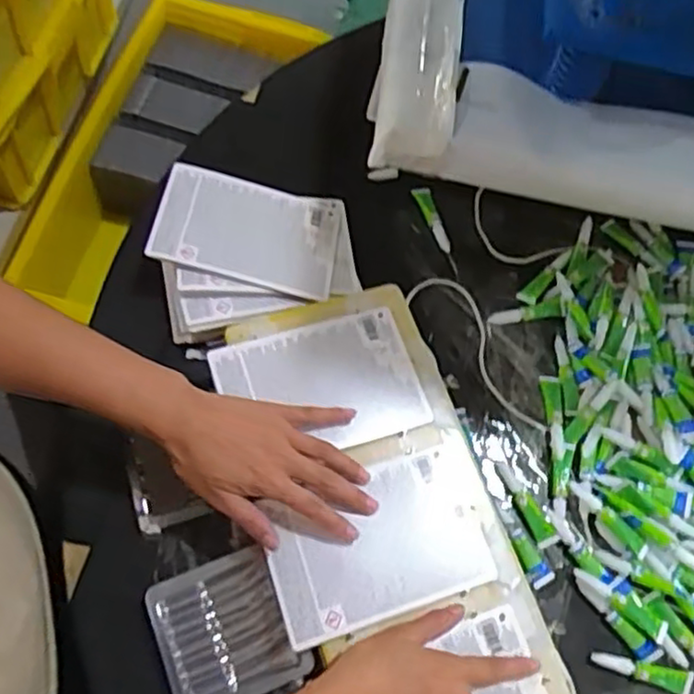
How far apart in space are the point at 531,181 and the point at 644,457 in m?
0.262

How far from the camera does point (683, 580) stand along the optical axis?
0.586 metres

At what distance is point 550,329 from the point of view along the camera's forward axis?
681 millimetres

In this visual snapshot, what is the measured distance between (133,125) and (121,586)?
2.275ft

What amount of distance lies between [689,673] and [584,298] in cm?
34.1

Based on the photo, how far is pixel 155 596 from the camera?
1.735ft

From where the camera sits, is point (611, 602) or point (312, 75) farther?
point (312, 75)

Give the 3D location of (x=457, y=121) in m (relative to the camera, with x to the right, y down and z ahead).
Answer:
(0.091, -0.184, 0.569)

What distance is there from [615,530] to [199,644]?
0.357m

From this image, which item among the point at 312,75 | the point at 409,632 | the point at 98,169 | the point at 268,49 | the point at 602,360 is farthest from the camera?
the point at 268,49

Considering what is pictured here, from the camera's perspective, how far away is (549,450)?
2.068 feet

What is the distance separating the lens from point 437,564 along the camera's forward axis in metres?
0.539

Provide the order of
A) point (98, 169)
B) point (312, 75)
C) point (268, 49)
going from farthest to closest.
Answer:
point (268, 49) → point (98, 169) → point (312, 75)

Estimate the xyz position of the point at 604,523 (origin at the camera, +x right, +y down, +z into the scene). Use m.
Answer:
(0.222, 0.152, 0.600)

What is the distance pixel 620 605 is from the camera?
574 millimetres

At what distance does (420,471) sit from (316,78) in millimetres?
536

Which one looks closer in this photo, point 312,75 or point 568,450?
point 568,450

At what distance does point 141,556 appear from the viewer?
56.3cm

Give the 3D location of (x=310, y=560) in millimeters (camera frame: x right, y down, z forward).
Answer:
(-28, 165, 534)

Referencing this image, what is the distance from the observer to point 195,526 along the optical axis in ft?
1.881

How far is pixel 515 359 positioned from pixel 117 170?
621mm

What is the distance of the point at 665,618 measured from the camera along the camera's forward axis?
571mm
